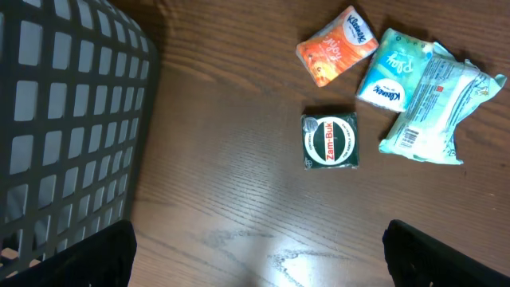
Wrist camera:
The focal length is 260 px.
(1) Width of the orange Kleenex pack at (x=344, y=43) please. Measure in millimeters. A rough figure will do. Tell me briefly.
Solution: Looks like 50mm.
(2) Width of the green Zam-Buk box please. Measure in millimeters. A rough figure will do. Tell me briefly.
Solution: Looks like 60mm.
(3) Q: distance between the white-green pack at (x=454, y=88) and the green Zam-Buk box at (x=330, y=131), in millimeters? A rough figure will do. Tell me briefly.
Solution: Roughly 126mm.
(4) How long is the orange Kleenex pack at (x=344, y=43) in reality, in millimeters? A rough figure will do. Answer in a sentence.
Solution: I'd guess 74mm.
